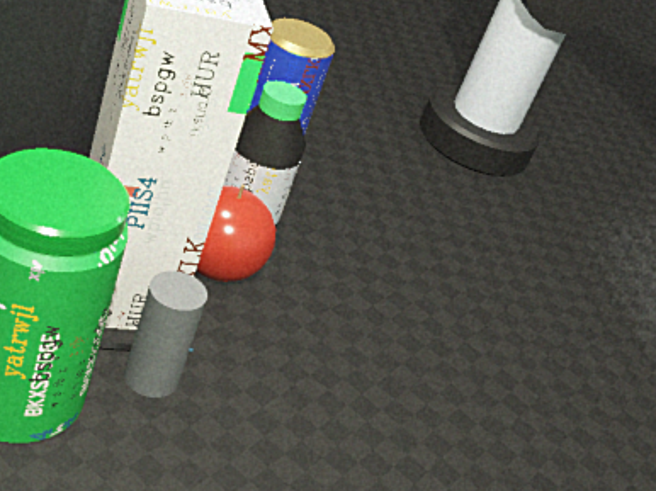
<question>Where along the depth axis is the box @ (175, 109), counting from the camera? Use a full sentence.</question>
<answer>From where the picture was taken, the box @ (175, 109) is about 52.1 cm away.</answer>
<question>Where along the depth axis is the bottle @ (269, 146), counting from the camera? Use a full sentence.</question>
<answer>From where the picture was taken, the bottle @ (269, 146) is about 67.5 cm away.</answer>
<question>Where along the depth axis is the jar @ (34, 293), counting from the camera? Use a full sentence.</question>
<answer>From where the picture was taken, the jar @ (34, 293) is about 45.6 cm away.</answer>
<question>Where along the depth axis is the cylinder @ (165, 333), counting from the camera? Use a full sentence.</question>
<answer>From where the picture was taken, the cylinder @ (165, 333) is about 54.9 cm away.</answer>
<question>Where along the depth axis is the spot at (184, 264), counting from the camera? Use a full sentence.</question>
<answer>From where the picture was taken, the spot at (184, 264) is about 59.1 cm away.</answer>
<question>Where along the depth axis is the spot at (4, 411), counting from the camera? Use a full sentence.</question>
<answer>From where the picture was taken, the spot at (4, 411) is about 50.1 cm away.</answer>
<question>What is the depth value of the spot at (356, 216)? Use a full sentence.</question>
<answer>Measured from the camera, the spot at (356, 216) is 79.8 cm away.</answer>
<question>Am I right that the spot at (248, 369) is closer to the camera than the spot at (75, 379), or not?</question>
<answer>No.</answer>
